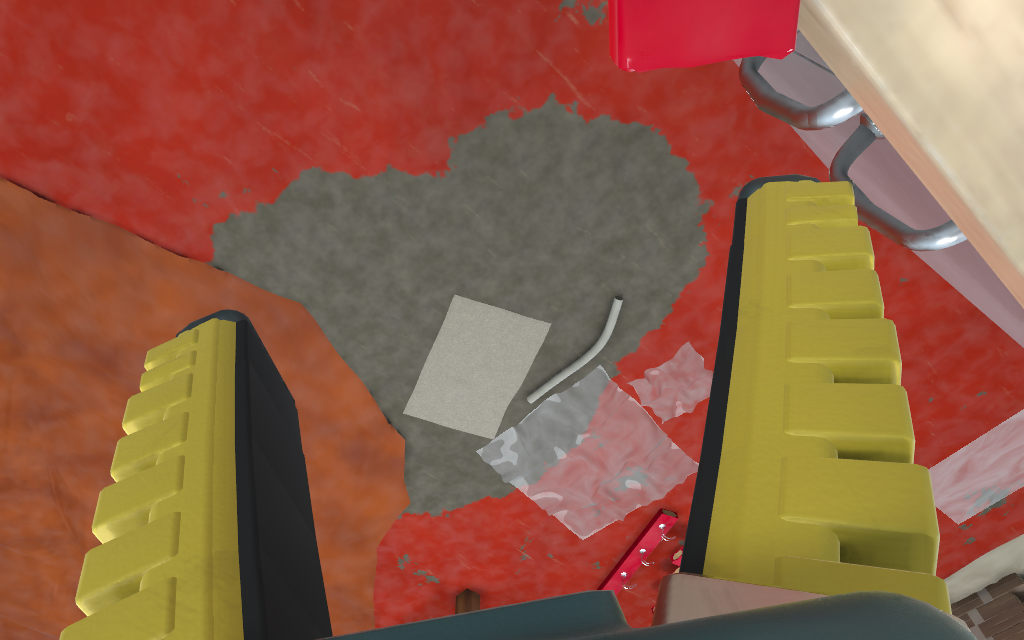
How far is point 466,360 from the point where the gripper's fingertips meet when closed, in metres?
1.18

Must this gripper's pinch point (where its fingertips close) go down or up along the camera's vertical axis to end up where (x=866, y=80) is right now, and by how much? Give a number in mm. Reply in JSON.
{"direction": "up", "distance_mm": 67}

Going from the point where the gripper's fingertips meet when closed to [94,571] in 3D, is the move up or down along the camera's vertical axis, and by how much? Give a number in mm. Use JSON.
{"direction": "down", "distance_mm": 33}

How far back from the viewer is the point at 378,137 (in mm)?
1073

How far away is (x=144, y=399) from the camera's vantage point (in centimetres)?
11.5

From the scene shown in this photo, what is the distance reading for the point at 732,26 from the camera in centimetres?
16.5

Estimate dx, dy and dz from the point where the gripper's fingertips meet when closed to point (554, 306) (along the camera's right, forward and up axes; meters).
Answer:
(0.081, 1.109, 0.023)

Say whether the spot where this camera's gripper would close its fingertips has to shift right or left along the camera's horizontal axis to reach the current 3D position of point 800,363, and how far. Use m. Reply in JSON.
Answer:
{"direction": "right", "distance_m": 0.038}

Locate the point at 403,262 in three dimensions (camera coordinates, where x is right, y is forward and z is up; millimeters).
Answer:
(-190, 1193, 101)

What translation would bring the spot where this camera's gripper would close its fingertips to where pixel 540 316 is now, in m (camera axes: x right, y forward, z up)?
(0.056, 1.120, 0.004)

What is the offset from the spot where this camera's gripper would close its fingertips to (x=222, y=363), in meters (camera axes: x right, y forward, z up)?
(-0.049, -0.019, -0.010)

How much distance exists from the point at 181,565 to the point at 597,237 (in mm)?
1125

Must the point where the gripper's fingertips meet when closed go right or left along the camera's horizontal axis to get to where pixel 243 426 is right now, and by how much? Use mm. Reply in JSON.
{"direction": "left", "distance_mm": 39}

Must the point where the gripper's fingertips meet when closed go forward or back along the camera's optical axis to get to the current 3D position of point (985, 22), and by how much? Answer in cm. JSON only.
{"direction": "forward", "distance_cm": 4.2}

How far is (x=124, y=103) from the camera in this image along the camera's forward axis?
1035mm

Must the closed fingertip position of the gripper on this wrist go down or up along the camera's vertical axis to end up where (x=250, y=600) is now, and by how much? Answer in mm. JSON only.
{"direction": "down", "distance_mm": 34}

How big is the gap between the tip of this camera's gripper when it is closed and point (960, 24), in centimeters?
15.2

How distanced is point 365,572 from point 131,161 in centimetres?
105.6

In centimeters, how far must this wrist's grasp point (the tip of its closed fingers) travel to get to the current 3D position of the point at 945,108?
15.0

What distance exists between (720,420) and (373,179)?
1.09 metres
